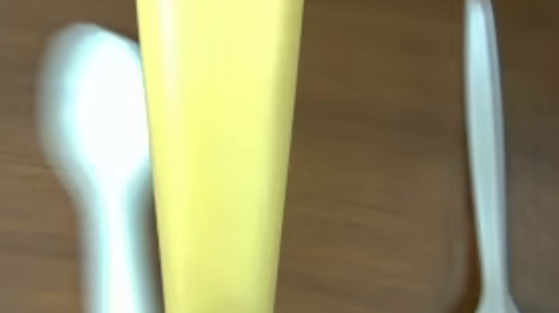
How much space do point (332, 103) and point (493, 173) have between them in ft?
0.207

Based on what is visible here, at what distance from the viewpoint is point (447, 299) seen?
244 mm

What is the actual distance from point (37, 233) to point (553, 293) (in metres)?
0.188

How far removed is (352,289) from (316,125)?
0.061 meters

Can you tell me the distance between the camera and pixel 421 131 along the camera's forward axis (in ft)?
0.785

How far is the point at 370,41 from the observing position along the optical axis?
0.771 ft

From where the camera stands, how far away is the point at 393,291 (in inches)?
9.51

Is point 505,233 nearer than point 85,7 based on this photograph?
No

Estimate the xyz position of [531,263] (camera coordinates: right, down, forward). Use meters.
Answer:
(0.091, 0.039, 0.246)

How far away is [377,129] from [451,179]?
33 mm

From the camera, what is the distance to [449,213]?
242mm

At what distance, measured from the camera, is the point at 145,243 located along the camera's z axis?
23.1cm

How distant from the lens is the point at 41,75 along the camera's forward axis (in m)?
0.223

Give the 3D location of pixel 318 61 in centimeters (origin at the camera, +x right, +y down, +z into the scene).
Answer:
(1.3, -3.4, 23.4)

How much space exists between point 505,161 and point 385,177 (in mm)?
44

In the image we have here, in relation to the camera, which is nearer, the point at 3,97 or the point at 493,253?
the point at 3,97

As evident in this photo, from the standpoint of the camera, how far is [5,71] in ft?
0.727

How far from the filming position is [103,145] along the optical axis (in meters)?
0.226

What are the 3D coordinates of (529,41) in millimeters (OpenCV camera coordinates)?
(89, -42, 241)

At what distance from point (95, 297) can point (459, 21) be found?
0.164 meters
